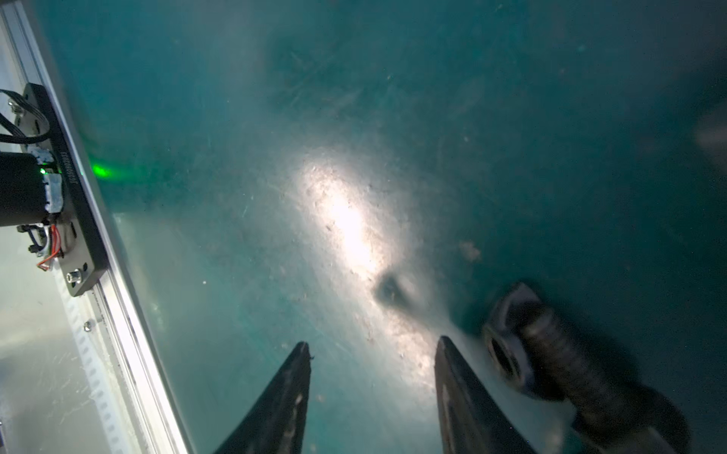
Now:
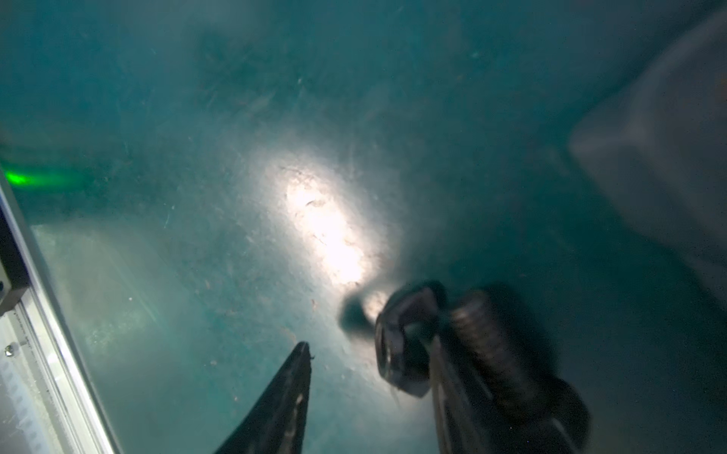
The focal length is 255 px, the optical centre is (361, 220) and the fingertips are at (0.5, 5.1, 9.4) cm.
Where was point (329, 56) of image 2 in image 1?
[421, 53]
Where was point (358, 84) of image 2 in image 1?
[451, 79]
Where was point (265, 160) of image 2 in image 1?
[349, 153]
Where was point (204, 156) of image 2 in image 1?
[286, 150]
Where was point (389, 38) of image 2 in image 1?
[486, 35]
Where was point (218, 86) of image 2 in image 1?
[304, 84]
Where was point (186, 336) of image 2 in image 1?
[258, 319]
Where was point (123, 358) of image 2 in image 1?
[193, 337]
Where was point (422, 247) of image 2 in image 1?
[513, 238]
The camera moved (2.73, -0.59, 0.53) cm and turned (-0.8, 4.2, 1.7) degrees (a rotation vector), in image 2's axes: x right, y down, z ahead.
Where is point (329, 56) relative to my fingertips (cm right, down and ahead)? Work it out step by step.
In image 1: (421, 53)
Lens distortion: small
Corrected for the turn = (421, 53) rotated by (0.8, -4.2, -1.7) degrees = (397, 49)
Disparity in x = 397 - 329 = 68 px
Pixels from centre = 397 - 361 = 36 px
Depth = (focal length · move right - pixels from centre · move ahead) / disparity = (255 · 2.73 - 36 · 0.53) / 68 = (696.15 - 19.08) / 68 = 677.07 / 68 = 10.0 cm
Right of the camera ≈ -1.3 cm
Down from the camera ≈ -6.0 cm
From the fingertips = (right, down, depth) - fingertips = (-1.3, -6.0, 10.0) - (0.5, 5.1, 9.4) = (-1.8, -11.1, 0.6) cm
Between the fingers? no
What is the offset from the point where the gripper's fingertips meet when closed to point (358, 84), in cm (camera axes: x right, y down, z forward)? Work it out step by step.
In image 1: (451, 79)
Lens distortion: small
Corrected for the turn = (451, 79) rotated by (0.8, -4.2, -1.7) degrees = (427, 75)
Disparity in x = 427 - 358 = 69 px
Pixels from centre = 427 - 361 = 66 px
Depth = (focal length · move right - pixels from centre · move ahead) / disparity = (255 · 2.73 - 66 · 0.53) / 69 = (696.15 - 34.98) / 69 = 661.17 / 69 = 9.6 cm
Right of the camera ≈ -0.1 cm
Down from the camera ≈ -4.8 cm
From the fingertips = (right, down, depth) - fingertips = (-0.1, -4.8, 9.6) - (0.5, 5.1, 9.4) = (-0.6, -9.9, 0.2) cm
Between the fingers? no
